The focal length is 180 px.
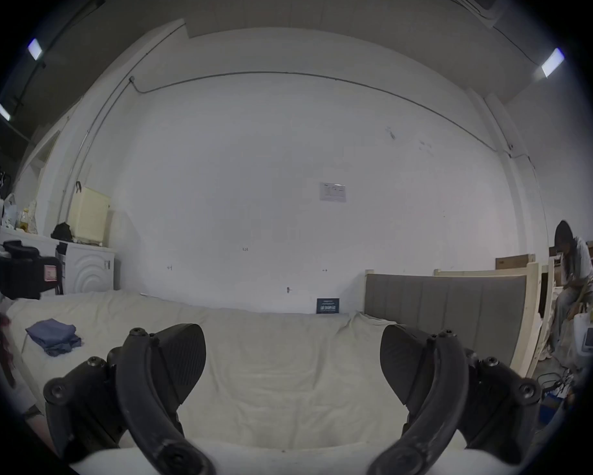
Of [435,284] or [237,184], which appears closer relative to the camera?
[435,284]

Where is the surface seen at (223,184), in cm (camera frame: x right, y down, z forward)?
(-60.2, -44.0, 139.6)

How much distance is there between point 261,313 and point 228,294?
0.970ft

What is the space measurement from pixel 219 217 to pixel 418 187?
6.273 feet

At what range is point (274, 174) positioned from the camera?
4.757 feet

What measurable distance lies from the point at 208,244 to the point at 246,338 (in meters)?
0.86

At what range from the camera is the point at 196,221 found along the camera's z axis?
1.33 metres

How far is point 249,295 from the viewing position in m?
1.28

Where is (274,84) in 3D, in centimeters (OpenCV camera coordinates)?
(-24.2, -177.1, 164.8)

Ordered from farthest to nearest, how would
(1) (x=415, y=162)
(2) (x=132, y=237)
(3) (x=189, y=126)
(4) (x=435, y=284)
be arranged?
(1) (x=415, y=162) > (3) (x=189, y=126) > (2) (x=132, y=237) > (4) (x=435, y=284)

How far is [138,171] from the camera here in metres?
1.34

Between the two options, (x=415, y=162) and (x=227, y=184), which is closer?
(x=227, y=184)

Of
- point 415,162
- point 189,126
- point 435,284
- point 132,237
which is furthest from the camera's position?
point 415,162

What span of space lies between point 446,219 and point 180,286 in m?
2.65

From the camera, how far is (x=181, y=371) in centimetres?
5.9

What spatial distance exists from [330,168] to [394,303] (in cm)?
117.7

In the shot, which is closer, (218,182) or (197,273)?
(197,273)

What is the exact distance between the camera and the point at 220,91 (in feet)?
5.18

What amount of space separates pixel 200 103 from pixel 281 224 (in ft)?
5.64

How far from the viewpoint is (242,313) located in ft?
3.60

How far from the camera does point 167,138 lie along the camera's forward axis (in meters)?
1.42

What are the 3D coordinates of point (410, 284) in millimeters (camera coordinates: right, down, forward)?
(547, 222, 754)

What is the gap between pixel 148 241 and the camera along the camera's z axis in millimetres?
1257
